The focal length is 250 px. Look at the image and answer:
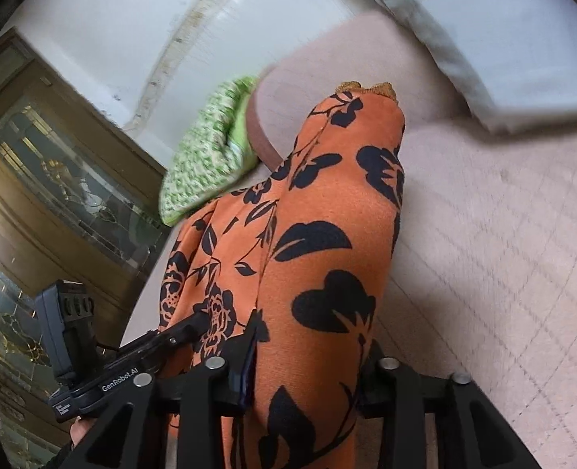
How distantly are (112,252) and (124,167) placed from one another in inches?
18.73

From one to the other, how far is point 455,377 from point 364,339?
3.7 centimetres

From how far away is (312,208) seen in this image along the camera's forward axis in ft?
0.311

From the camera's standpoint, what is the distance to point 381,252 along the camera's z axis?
8.8 cm

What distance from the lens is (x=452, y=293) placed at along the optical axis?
170 millimetres

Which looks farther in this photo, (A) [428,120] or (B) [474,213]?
(A) [428,120]

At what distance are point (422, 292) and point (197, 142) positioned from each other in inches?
26.05

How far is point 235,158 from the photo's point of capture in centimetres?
59.3

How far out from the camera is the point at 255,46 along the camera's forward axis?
0.604 m

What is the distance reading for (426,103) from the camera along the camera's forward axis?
30.9 centimetres

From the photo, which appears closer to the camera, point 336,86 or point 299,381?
point 299,381

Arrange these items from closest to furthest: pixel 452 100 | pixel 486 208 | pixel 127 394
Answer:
pixel 127 394, pixel 486 208, pixel 452 100

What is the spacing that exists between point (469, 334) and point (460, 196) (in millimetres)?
150

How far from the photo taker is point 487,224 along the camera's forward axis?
17.8 cm

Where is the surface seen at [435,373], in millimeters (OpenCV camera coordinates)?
(110, 103, 140)

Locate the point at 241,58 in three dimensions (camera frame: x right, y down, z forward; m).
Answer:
(-0.159, -0.576, 0.652)

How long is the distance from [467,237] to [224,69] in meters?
0.866

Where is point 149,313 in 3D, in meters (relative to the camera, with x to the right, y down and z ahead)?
(-0.398, 0.218, 0.603)

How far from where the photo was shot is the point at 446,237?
0.671 feet

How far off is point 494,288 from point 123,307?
4.794ft

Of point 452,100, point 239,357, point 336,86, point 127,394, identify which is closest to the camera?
point 127,394

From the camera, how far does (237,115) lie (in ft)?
2.129

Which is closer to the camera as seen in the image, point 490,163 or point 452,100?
point 490,163
